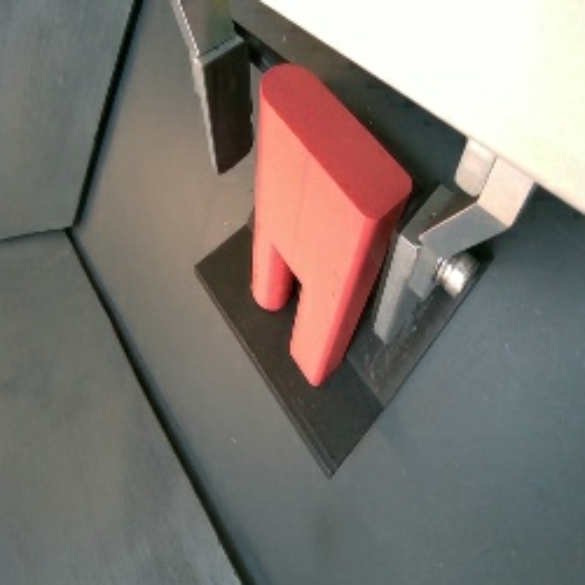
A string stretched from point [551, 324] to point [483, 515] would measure 0.08 meters.
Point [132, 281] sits 0.32 meters from the camera.
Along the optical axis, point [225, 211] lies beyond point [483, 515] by 0.08 meters.
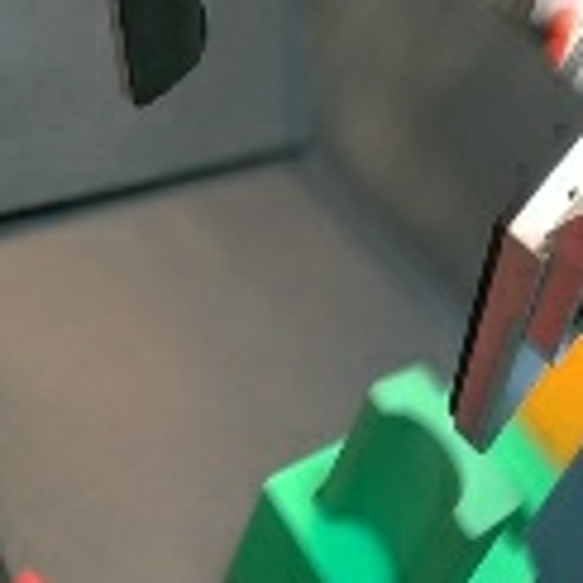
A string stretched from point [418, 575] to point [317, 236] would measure 0.30 meters.
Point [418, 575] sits 0.28 meters from the camera.
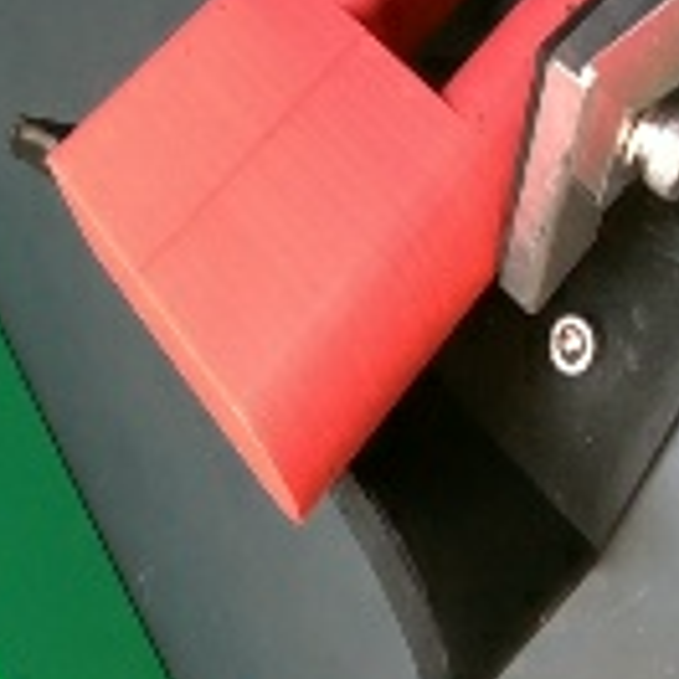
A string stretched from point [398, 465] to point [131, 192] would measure 0.06 meters.
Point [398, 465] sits 0.15 meters from the camera.
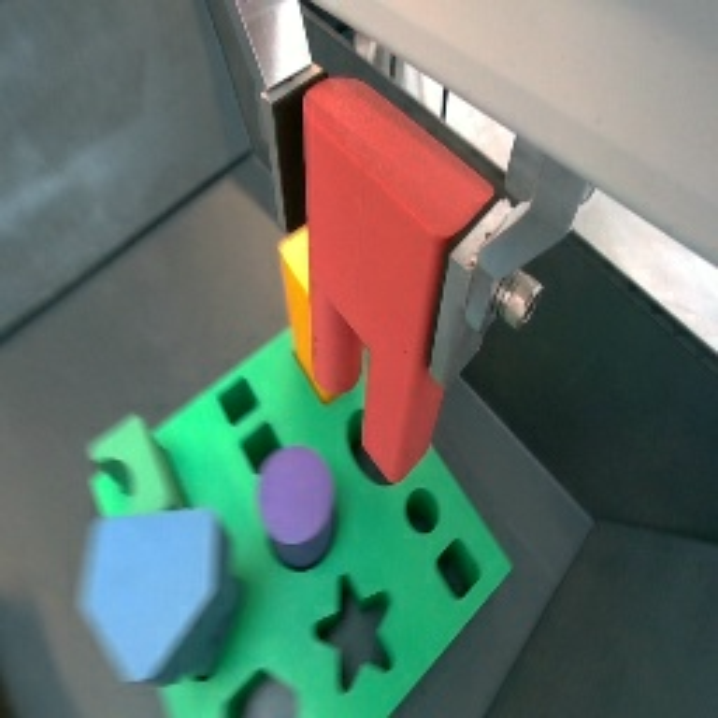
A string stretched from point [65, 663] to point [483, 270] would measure 0.39 meters.
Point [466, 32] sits 0.08 meters from the camera.
